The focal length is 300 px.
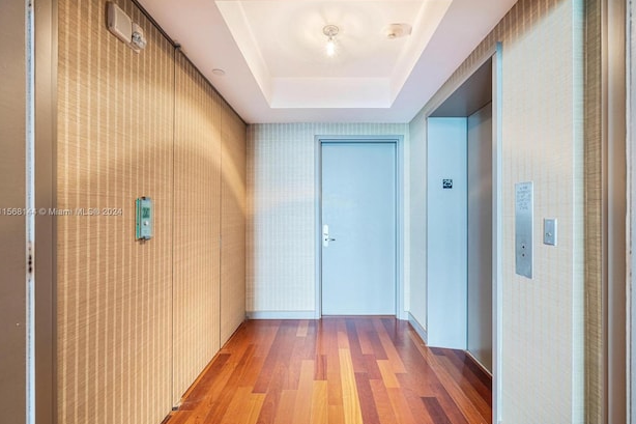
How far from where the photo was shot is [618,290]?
41.1 inches

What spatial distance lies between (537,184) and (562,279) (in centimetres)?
43

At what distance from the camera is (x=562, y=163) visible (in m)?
1.22

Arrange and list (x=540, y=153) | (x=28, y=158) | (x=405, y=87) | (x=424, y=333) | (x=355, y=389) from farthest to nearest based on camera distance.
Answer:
(x=424, y=333)
(x=405, y=87)
(x=355, y=389)
(x=540, y=153)
(x=28, y=158)

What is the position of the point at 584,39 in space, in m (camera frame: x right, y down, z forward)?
(1.04, -0.67, 1.16)

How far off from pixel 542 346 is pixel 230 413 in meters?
1.79

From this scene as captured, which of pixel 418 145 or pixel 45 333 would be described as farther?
pixel 418 145

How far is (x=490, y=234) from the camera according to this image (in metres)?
2.39

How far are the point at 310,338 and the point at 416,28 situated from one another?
282 cm

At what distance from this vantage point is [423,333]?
3000 mm

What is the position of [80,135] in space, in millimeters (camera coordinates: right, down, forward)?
(-951, -307, 1208)

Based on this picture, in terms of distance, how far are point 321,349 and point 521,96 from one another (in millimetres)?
2466

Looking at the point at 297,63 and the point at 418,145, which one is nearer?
the point at 297,63

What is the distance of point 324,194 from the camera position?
12.1 feet

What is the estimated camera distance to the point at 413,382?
2230mm

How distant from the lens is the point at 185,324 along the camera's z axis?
2093mm

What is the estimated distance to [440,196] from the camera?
9.29 ft

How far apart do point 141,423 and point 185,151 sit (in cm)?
161

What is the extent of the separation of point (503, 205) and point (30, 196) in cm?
208

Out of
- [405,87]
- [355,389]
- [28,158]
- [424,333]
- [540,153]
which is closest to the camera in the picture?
[28,158]

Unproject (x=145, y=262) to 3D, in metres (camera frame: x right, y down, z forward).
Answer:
(-0.93, 0.27, 1.63)

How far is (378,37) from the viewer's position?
221 cm

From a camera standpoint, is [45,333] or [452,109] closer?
[45,333]
